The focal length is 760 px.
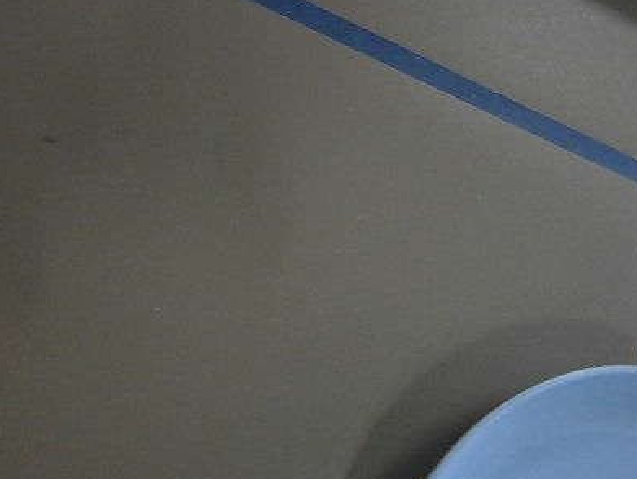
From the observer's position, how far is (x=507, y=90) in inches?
12.22

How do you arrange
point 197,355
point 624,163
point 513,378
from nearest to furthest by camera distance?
1. point 197,355
2. point 513,378
3. point 624,163

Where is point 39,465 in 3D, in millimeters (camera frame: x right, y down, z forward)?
(-91, 74, 260)

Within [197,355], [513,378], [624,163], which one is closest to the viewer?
[197,355]

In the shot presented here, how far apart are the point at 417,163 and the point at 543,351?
93mm

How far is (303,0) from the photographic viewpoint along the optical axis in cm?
29.1

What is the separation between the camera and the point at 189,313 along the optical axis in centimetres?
27.4

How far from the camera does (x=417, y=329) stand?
294 mm

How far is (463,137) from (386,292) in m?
0.071

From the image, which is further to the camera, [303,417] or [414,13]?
[414,13]

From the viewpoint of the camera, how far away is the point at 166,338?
0.891 feet

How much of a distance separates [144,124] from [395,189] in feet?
0.317

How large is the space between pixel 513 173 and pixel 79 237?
17.0cm

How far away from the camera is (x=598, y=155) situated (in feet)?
1.047

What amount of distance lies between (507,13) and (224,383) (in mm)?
189

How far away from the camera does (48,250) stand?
0.265 meters

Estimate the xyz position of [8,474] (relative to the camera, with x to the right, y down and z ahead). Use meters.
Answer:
(-0.099, 0.076, 0.258)

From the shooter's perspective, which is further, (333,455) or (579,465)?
(579,465)

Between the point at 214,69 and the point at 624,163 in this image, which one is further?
the point at 624,163

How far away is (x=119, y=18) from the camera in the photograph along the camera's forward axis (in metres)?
0.275

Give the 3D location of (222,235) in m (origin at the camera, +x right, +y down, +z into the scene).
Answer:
(-0.034, -0.002, 0.278)

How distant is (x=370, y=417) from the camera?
0.941 feet

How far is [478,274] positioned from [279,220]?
83 mm
